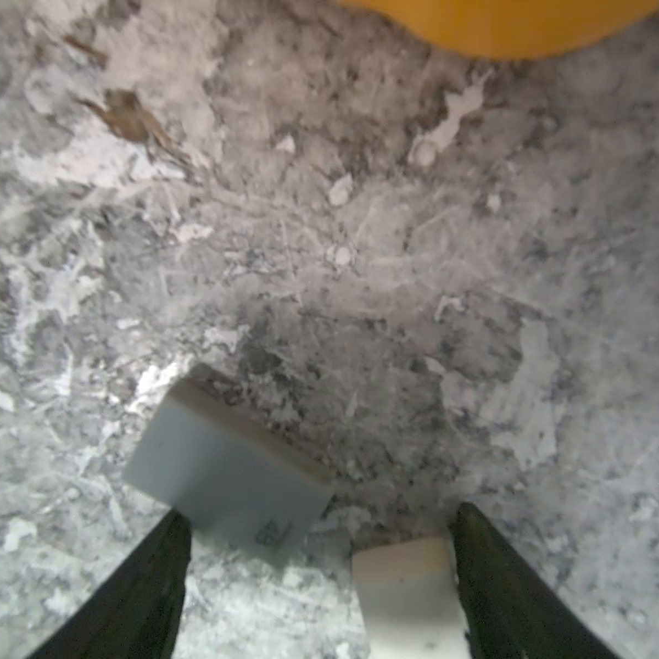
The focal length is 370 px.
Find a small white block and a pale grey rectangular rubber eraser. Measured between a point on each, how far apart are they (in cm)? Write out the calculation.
Small white block: at (407, 592), depth: about 9.1 cm
Pale grey rectangular rubber eraser: at (225, 473), depth: about 8.5 cm
Difference in the image plane: about 5.2 cm
Depth difference = 9.1 - 8.5 = 0.6 cm
Distance = sqrt(difference in the image plane^2 + depth difference^2) = sqrt(5.2^2 + 0.6^2) = 5.2 cm
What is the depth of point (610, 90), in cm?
7.6
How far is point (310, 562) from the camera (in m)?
0.101
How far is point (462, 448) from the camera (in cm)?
9.3
